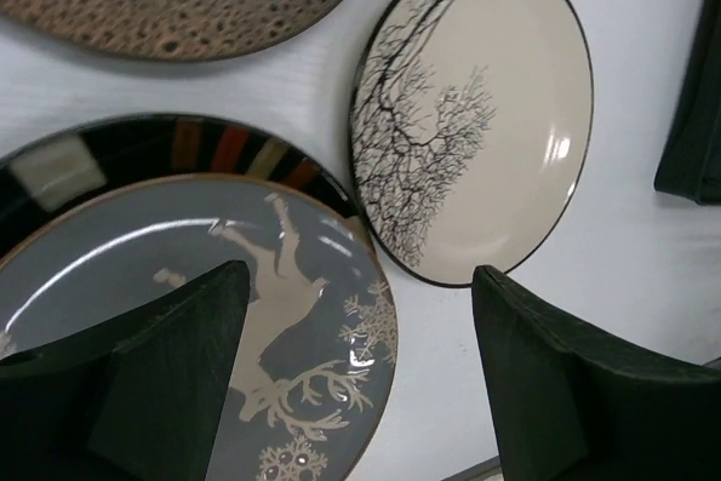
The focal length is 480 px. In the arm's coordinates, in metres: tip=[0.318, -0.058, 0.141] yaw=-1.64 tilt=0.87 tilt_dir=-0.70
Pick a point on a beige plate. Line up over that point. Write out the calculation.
Beige plate: pixel (473, 104)
Spot straight below the gripper: (247, 216)
Offset right in the picture ≈ 0.159 m
Offset up in the picture ≈ 0.054 m
Picture right, in the arm's axes = (cos(yaw), sin(yaw)) = (cos(-1.64), sin(-1.64)) = (-0.069, -0.998)
Picture up, in the arm's axes = (-sin(yaw), cos(yaw)) = (0.998, -0.069)
Move = offset right · picture right + offset up · picture up = 0.159 · (-0.069, -0.998) + 0.054 · (0.998, -0.069) = (0.043, -0.162) m
Goal = tip + move = (0.318, -0.058) + (0.043, -0.162) = (0.361, -0.220) m
Length of the move = √(0.043² + (-0.162)²) = 0.168 m
Lined up already (within 0.02 m)? 0.168 ≥ 0.02, so no
